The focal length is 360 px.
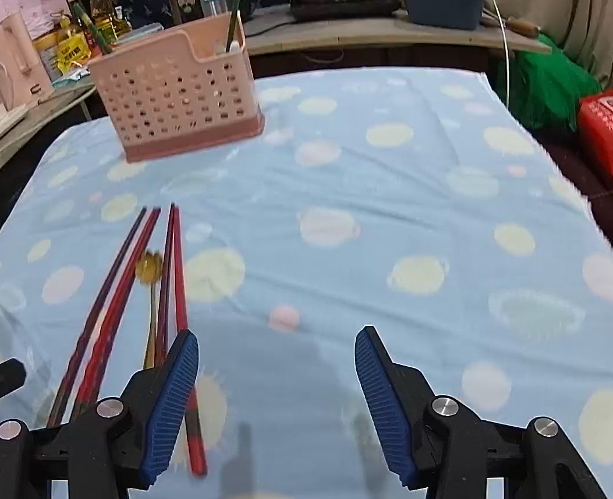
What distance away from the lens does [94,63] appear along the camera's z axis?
0.320 meters

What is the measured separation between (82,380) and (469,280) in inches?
10.59

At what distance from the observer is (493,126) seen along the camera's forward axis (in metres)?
0.363

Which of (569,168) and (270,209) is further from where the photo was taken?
(569,168)

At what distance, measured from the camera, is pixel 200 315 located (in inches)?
9.16

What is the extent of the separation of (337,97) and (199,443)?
0.432m

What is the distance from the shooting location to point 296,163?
1.140 feet

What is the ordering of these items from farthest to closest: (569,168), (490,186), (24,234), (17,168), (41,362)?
(569,168) → (17,168) → (24,234) → (490,186) → (41,362)

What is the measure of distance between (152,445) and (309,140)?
0.351 meters

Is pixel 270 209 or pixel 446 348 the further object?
pixel 270 209

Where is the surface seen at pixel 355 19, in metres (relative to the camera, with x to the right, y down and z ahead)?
(0.134, -0.569, 0.764)

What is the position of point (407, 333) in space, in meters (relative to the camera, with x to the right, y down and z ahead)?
(0.060, 0.049, 0.204)

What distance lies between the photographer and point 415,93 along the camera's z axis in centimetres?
44.4

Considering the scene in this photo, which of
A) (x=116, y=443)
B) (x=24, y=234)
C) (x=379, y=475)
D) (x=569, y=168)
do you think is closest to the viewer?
(x=116, y=443)

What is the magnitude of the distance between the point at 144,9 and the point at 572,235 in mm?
1479

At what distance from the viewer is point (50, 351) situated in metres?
0.220

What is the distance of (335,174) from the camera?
0.326 meters

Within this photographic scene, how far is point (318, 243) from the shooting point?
266mm

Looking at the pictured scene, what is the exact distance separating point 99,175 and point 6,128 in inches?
14.63

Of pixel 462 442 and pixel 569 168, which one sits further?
pixel 569 168

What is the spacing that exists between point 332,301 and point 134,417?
167 millimetres

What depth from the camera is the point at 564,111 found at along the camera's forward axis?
2.332 feet

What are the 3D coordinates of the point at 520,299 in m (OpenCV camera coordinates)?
(0.141, 0.033, 0.206)
